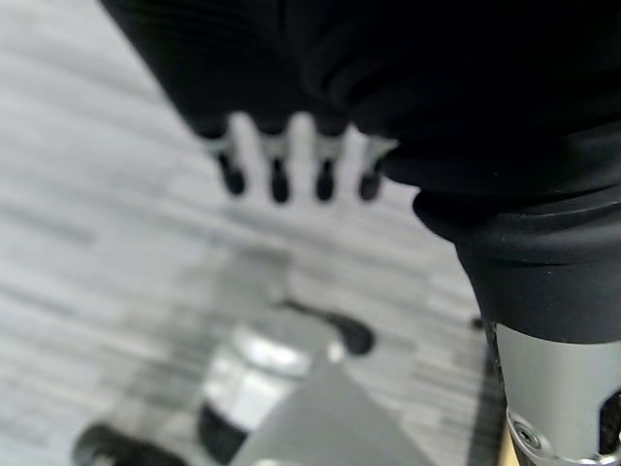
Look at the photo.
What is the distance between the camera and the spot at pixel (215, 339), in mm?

About 518 mm.

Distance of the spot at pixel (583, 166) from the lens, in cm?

The depth is 7 cm.

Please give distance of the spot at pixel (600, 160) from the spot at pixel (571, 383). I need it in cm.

About 7 cm, straight-line.

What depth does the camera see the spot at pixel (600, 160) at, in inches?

About 3 in.

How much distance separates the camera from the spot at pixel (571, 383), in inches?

Estimated at 4 in.

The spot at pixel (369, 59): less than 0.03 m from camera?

No

